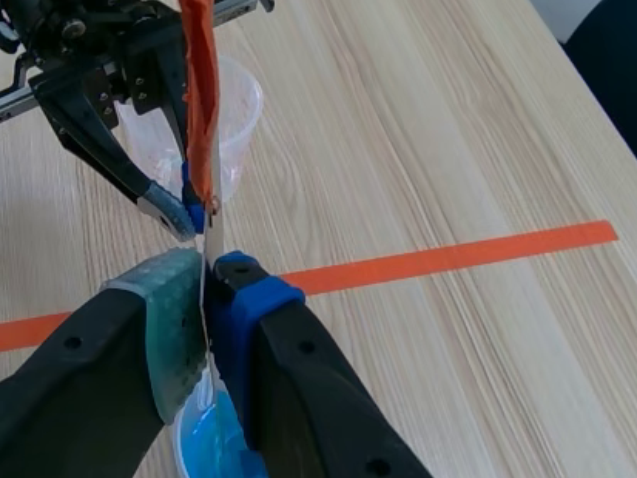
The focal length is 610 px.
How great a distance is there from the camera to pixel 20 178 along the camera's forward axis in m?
0.43

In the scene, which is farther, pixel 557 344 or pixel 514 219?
pixel 514 219

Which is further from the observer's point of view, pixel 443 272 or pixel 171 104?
pixel 443 272

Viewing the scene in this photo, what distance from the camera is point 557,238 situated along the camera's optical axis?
490mm

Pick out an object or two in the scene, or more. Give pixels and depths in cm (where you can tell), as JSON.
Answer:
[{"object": "plate", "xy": [205, 242]}, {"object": "blue solution", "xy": [221, 471], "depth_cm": 34.7}]

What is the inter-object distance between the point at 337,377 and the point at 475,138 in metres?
0.48

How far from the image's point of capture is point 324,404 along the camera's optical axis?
7.4 centimetres

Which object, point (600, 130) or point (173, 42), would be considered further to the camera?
point (600, 130)

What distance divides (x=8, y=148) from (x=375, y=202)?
0.28 metres

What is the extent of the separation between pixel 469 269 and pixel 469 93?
18.2cm

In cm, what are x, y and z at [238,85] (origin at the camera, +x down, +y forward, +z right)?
(-10.5, 41.6, -5.6)

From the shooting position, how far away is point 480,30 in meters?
0.60

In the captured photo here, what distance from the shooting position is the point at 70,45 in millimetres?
254

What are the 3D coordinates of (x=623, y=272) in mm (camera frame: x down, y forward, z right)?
(26, 485, 235)

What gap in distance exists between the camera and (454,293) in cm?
44.8

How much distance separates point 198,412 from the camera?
0.35m

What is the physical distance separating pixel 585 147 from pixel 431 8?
0.659ft

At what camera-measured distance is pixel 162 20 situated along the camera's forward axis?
258 millimetres
